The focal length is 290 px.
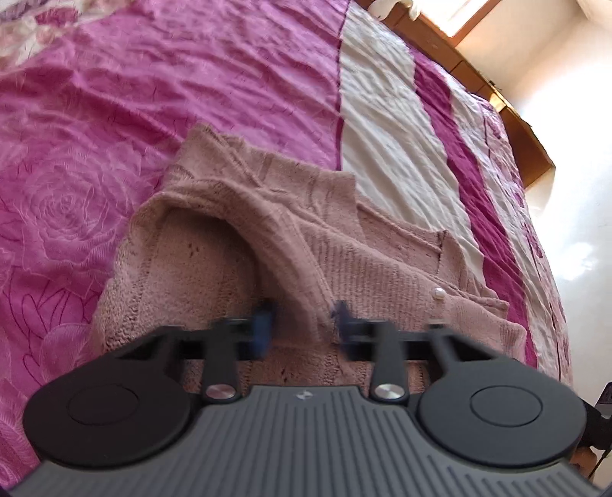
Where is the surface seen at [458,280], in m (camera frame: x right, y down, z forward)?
(0.199, 0.054, 0.333)

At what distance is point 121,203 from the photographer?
172mm

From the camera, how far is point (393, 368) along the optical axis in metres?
0.069

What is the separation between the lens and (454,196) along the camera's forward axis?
490mm

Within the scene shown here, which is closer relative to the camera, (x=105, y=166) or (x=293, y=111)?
(x=105, y=166)

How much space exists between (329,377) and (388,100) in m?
0.603

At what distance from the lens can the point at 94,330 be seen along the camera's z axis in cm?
9.7

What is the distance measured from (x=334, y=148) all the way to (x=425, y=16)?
2.619 metres

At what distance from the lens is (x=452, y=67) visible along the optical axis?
192.1 centimetres

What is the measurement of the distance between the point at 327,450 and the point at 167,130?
0.262 m

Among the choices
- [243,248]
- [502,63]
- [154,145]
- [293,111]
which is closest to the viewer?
[243,248]

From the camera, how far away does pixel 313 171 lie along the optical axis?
11.28 inches

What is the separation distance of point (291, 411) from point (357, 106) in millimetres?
510

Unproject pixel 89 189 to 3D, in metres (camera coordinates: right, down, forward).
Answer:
(-0.157, -0.036, 0.161)

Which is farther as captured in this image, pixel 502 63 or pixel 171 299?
pixel 502 63

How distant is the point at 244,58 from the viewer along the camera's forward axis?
0.373m

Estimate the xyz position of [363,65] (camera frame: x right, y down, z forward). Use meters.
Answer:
(0.152, -0.455, 0.638)

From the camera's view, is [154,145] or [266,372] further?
[154,145]

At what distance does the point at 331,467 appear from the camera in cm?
3.8

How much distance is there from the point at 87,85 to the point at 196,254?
0.771ft

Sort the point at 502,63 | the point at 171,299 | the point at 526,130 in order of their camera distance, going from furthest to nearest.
the point at 502,63 → the point at 526,130 → the point at 171,299

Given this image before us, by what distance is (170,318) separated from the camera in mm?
128

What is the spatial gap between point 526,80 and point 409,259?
3.251 meters
